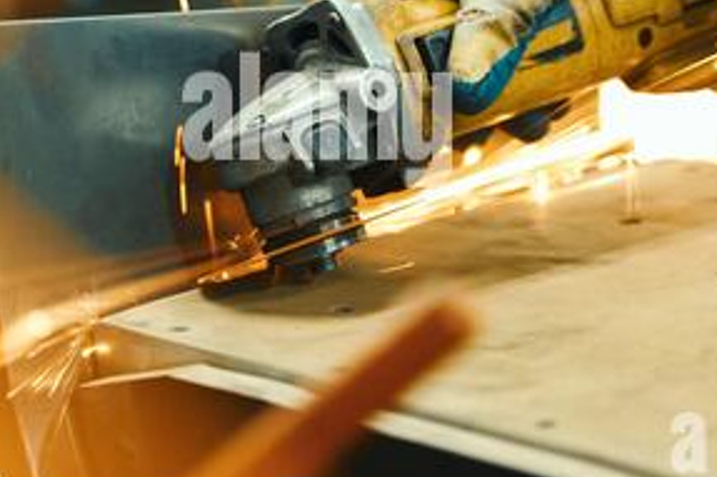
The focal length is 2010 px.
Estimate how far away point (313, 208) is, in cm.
94.3
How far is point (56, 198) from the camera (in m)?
0.972
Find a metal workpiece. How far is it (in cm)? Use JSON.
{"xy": [93, 168], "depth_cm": 98.0}
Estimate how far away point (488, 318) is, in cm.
91.4
